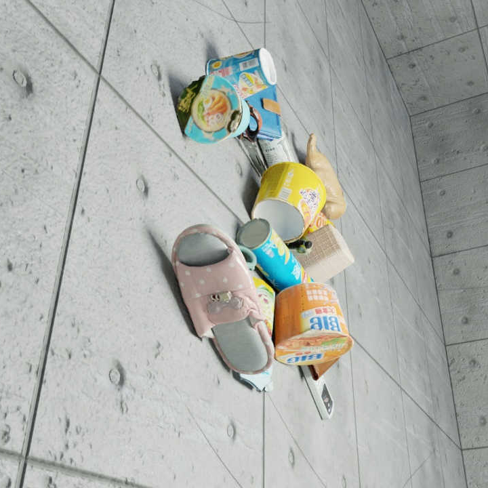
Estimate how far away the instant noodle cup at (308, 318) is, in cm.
116.5
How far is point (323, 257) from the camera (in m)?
1.290
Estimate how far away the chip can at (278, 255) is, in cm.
118.0
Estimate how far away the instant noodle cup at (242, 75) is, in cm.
118.3
